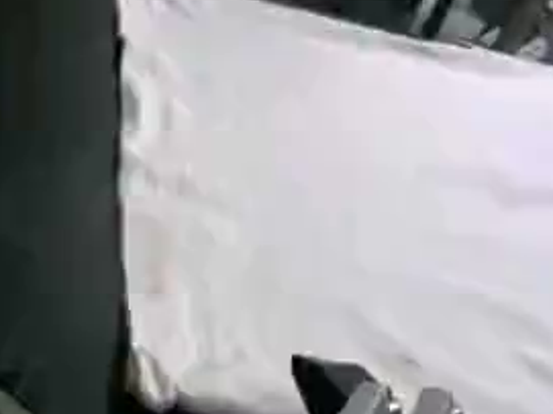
Of point (221,335) and point (94,166), the more remote from the camera is point (94,166).
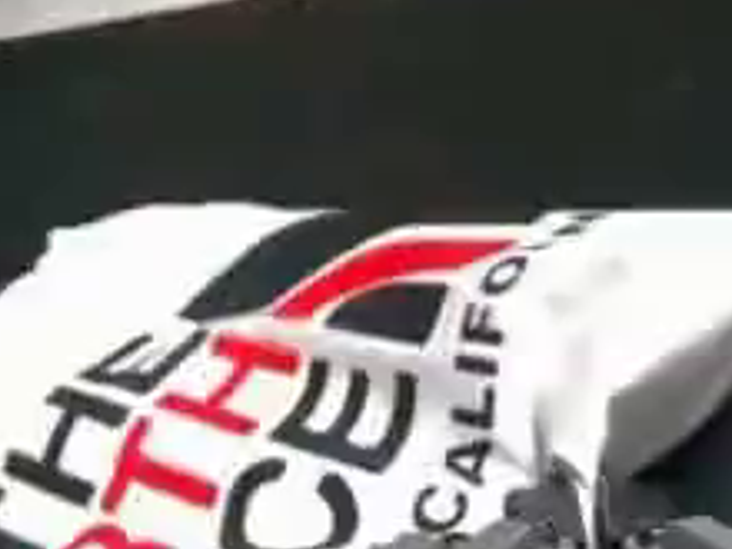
Of point (450,14) and point (580,54), the more remote from the camera is point (450,14).
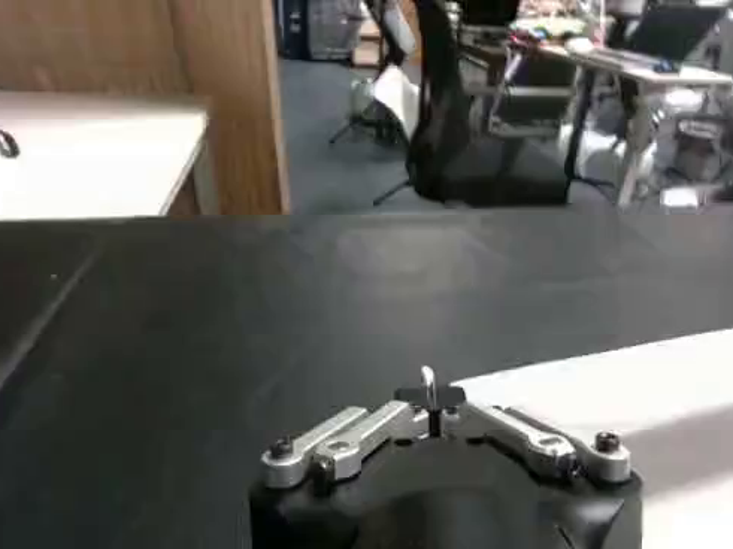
Of point (209,263) and point (509,148), the more remote from the camera is point (509,148).
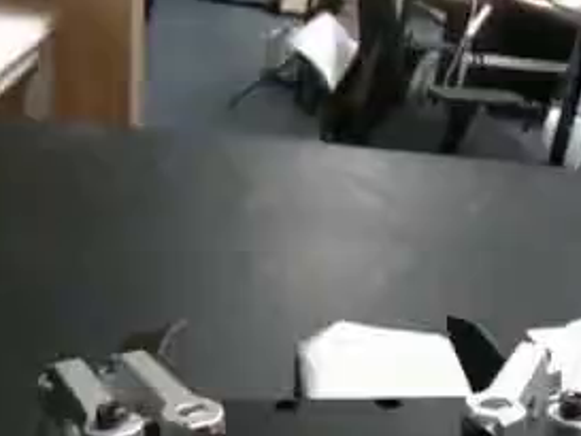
Of point (54,77) and point (273,90), the more remote from the camera is point (273,90).
